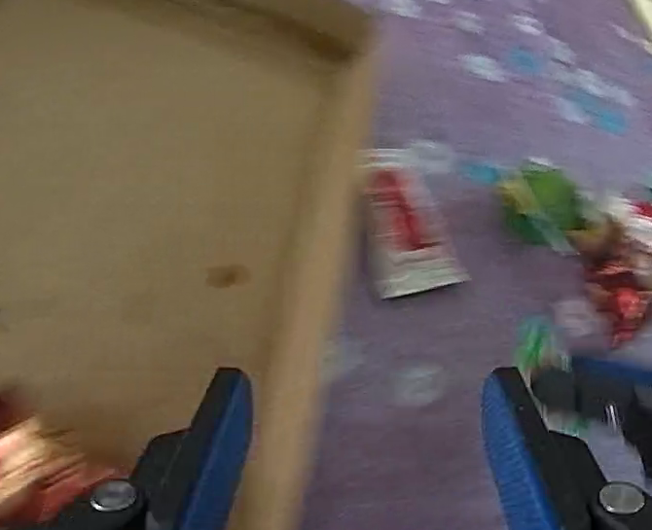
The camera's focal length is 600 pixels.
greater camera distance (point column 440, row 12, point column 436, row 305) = point column 440, row 12
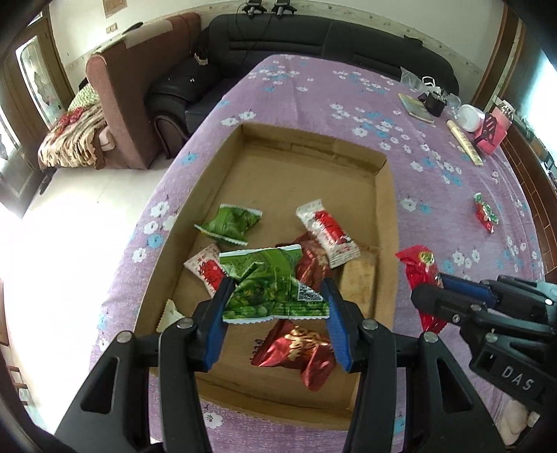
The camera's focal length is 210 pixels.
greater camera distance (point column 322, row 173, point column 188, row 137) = point column 188, row 137
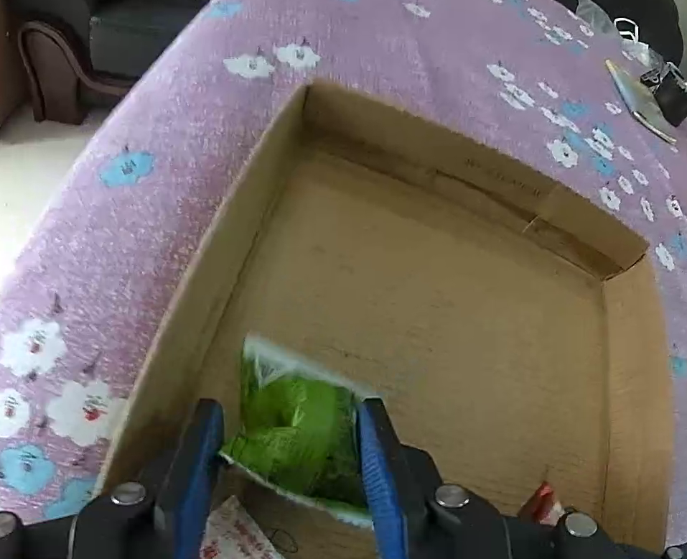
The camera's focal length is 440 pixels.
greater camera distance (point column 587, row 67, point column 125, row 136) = point column 587, row 67
